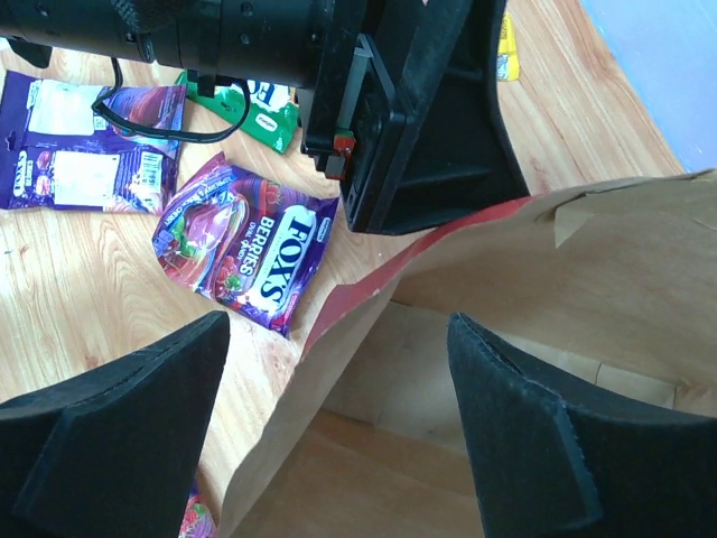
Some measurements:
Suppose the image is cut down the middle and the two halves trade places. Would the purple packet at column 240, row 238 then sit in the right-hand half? yes
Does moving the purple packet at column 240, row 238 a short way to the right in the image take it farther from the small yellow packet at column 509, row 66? no
